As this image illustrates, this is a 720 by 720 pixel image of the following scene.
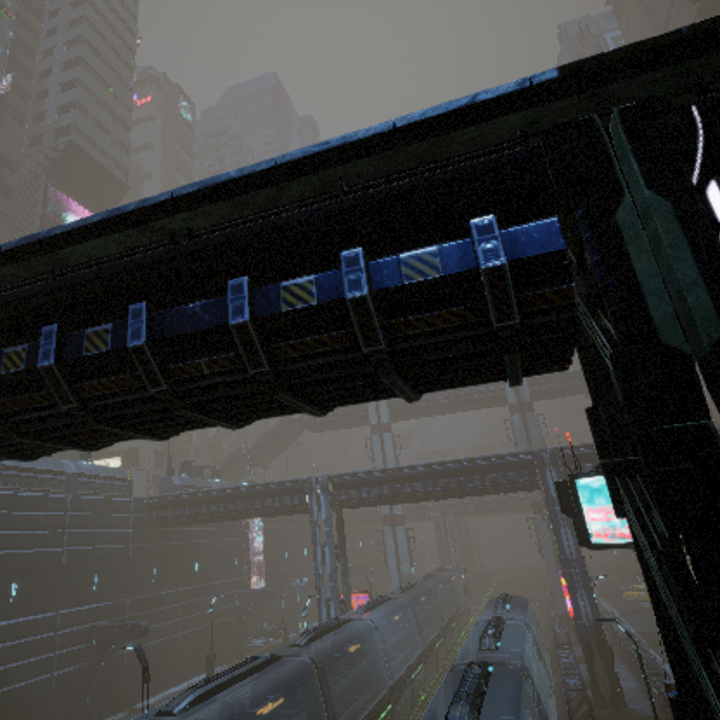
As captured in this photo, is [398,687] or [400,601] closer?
[398,687]

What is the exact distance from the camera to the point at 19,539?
2832 centimetres

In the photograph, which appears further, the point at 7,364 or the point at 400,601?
the point at 400,601

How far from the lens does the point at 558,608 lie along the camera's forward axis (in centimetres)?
5259

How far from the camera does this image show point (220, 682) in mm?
15588

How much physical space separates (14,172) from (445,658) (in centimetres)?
5566

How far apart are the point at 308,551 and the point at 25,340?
65.2 metres

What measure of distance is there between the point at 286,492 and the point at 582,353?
31.2 meters

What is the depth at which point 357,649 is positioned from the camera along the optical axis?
26.6 meters

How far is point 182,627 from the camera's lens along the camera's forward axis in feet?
136

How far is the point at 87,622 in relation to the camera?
32372 millimetres

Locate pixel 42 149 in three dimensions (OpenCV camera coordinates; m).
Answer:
(-30.84, -20.39, 48.35)

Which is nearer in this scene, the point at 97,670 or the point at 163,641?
the point at 97,670

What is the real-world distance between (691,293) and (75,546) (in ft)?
117

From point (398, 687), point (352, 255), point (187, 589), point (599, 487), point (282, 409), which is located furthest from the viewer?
point (187, 589)

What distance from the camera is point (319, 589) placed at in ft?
114

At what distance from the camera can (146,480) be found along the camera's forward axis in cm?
6406

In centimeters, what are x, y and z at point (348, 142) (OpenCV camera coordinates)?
(-13, -217, 529)

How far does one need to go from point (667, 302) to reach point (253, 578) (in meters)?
53.9

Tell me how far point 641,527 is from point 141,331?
6.11 m

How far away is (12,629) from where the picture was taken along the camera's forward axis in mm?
27393

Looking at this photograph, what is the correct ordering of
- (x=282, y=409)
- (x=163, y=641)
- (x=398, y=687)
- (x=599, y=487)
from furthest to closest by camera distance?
1. (x=163, y=641)
2. (x=398, y=687)
3. (x=599, y=487)
4. (x=282, y=409)

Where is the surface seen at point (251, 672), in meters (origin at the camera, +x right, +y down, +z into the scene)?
(-3.32, 9.05, 17.26)
